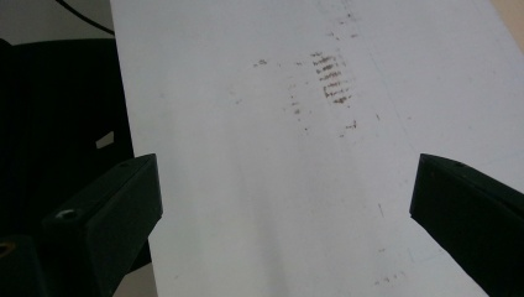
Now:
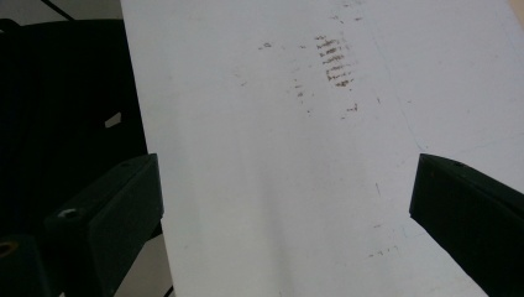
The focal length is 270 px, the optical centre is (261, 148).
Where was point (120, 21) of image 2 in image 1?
[115, 40]
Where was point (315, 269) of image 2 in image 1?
out of view
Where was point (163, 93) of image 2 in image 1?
[155, 111]
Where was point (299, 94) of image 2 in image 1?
[296, 112]
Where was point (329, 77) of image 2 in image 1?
[326, 94]
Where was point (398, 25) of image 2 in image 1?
[394, 41]
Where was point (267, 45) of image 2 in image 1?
[262, 62]
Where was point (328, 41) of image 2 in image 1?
[324, 57]
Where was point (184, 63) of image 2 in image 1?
[177, 81]
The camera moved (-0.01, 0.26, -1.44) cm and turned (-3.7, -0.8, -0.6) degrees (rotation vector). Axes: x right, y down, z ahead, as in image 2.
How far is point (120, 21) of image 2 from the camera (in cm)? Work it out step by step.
Same point in image 1: (115, 40)
Lens distortion: small
With the camera's turn undone = (115, 40) rotated by (3.7, 0.8, 0.6) degrees = (117, 19)
Parallax in x = 117 - 120 = -3 px, too small to triangulate
Depth ≈ 62.8 cm
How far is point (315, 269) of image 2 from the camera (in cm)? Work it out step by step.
Same point in image 1: out of view, so can't triangulate
Depth ≈ 27.9 cm
